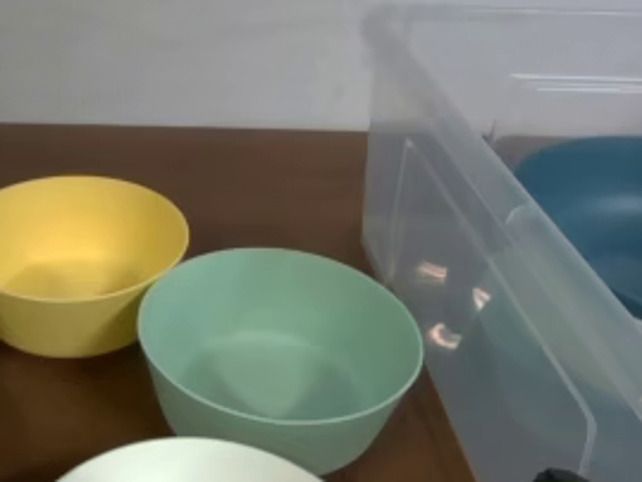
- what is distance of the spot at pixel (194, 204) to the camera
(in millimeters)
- approx. 514mm
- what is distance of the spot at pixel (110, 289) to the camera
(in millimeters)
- approx. 419mm
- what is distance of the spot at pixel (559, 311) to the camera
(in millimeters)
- approx. 244mm
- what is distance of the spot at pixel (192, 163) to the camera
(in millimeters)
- approx. 563mm
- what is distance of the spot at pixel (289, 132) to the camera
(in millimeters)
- approx. 633mm
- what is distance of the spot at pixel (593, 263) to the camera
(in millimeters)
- approx. 460mm
